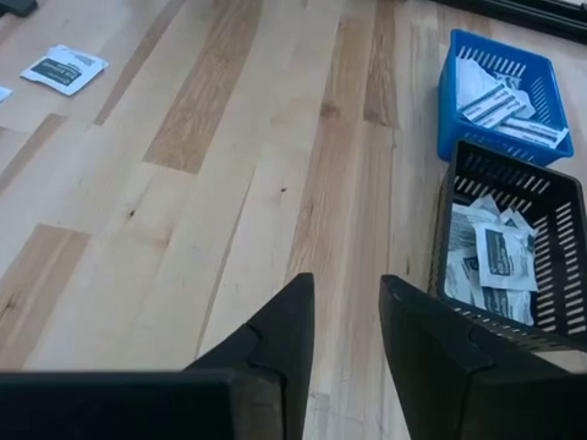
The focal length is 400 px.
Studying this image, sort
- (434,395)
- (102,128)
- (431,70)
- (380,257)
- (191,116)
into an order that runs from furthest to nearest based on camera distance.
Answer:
(431,70)
(191,116)
(102,128)
(380,257)
(434,395)

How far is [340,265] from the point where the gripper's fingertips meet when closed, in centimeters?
19.0

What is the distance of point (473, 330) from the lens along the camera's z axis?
0.07m

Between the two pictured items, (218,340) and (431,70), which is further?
(431,70)

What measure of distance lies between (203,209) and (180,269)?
0.172 ft

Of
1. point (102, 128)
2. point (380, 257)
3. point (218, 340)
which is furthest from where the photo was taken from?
point (102, 128)

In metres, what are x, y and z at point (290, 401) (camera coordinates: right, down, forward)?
(0.000, 0.030, 0.065)

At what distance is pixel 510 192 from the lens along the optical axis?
1.103ft

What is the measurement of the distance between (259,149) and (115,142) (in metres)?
0.12

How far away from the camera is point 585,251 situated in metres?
0.28

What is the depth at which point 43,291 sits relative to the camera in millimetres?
255

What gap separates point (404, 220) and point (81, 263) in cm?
24.3

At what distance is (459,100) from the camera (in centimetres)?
36.4

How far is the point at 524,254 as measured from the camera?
300mm

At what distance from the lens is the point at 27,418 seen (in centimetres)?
3.7

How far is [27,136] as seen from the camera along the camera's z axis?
0.32 m

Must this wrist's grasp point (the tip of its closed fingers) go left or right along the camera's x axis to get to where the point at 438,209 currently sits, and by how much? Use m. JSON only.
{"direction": "right", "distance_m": 0.109}

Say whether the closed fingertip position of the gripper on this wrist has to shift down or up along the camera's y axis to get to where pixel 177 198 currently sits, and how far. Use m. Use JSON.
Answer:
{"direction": "up", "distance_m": 0.036}

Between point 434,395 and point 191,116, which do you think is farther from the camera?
point 191,116

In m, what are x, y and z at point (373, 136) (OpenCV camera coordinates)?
(0.078, -0.081, 0.381)

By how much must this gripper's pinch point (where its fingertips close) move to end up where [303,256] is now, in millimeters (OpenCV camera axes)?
(-8, 7, 189)

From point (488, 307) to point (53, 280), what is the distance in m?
0.29

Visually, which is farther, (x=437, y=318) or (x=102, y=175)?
(x=102, y=175)

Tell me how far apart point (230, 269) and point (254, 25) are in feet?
1.00

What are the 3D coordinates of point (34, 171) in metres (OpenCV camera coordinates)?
(-0.191, -0.036, 0.301)

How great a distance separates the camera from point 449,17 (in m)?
0.54

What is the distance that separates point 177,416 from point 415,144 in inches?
15.04
